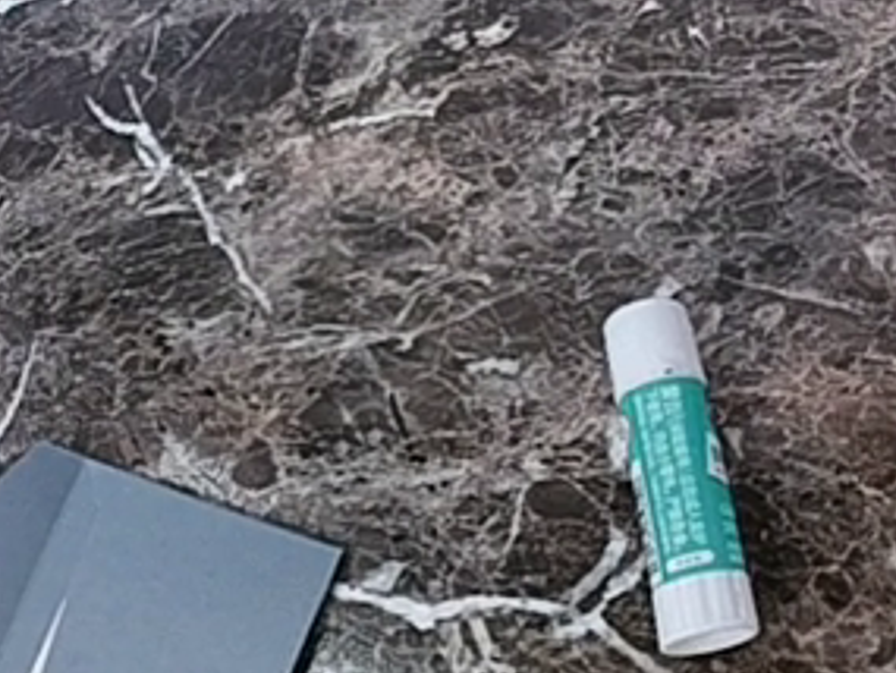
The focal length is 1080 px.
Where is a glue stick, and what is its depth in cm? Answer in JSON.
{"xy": [705, 611], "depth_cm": 22.6}
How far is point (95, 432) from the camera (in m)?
0.364
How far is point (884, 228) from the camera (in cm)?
27.6
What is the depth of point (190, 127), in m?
0.424
